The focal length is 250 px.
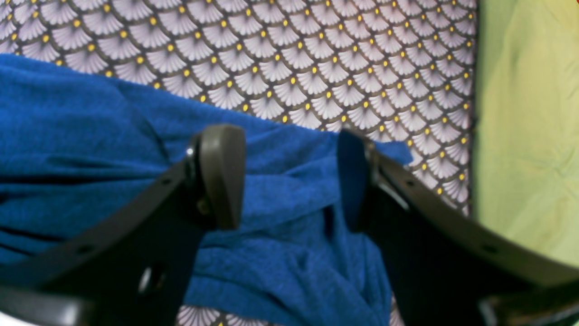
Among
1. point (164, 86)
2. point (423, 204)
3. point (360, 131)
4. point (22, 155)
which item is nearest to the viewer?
point (423, 204)

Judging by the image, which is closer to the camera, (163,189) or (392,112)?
(163,189)

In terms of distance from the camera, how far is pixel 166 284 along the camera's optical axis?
0.073 metres

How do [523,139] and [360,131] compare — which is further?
[523,139]

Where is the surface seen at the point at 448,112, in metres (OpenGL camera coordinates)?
(0.175, 0.055, -0.272)

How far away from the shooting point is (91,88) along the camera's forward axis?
0.187m

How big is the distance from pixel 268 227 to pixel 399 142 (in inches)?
5.17

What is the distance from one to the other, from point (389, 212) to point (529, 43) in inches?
15.56

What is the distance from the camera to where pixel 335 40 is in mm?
258

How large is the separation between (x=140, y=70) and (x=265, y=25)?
12.1cm

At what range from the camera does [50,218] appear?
162 millimetres

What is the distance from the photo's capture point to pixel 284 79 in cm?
23.7

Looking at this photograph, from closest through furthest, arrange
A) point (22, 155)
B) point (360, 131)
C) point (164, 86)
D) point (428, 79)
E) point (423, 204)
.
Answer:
point (423, 204) → point (22, 155) → point (164, 86) → point (360, 131) → point (428, 79)

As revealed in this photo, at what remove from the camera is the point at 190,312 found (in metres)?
0.185

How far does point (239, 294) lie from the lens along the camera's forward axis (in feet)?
0.611

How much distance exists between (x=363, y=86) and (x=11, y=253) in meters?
0.311

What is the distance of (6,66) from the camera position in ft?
0.589

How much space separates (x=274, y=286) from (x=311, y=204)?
0.066m

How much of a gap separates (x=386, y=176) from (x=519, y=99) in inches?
12.88

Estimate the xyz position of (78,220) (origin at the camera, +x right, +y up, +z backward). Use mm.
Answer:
(-140, -38, -162)

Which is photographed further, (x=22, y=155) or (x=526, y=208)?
(x=526, y=208)

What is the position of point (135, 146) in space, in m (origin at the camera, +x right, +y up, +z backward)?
(-0.118, 0.013, -0.188)

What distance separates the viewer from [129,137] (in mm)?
187
